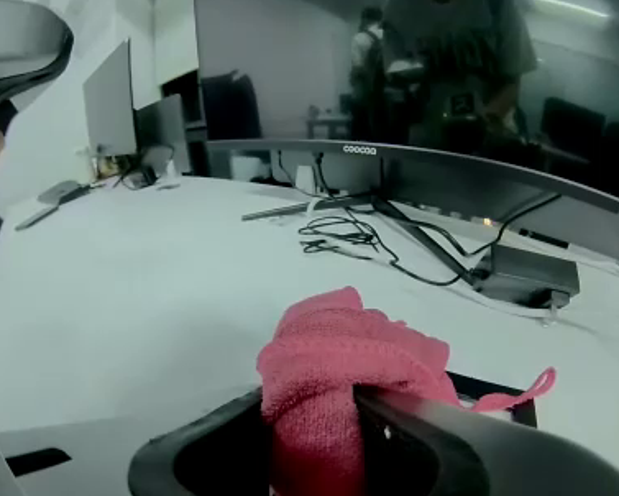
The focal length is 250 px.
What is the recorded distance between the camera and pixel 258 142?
1.216ft

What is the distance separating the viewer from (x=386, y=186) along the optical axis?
0.405 m

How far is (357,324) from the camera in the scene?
4.02 inches

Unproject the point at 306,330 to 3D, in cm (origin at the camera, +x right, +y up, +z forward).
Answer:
(-0.1, -3.5, 10.0)

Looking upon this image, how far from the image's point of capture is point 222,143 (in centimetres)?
41.3

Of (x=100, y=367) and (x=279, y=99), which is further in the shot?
(x=279, y=99)

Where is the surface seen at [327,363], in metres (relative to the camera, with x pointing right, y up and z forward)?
(0.007, -0.043, 0.086)

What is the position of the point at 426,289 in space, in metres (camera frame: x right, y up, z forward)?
(0.109, -0.038, 0.217)

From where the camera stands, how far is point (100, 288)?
22.6 cm

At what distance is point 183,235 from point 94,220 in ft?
0.967

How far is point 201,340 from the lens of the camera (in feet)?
0.554

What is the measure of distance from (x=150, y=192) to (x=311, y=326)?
67.8 cm

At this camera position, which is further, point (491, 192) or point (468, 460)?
point (491, 192)

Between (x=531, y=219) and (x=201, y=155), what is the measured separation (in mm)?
1349

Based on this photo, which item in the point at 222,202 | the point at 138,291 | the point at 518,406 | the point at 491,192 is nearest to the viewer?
the point at 518,406

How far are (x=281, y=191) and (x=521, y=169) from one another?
0.426 m

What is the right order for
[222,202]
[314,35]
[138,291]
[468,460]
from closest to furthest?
[468,460] < [138,291] < [314,35] < [222,202]

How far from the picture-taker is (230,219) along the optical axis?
1.276 feet

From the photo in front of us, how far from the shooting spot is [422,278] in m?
0.230

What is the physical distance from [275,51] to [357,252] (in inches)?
11.36

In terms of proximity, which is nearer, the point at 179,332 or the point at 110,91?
the point at 179,332

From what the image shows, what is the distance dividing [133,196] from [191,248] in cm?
45.0

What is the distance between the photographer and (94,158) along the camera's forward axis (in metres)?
0.958
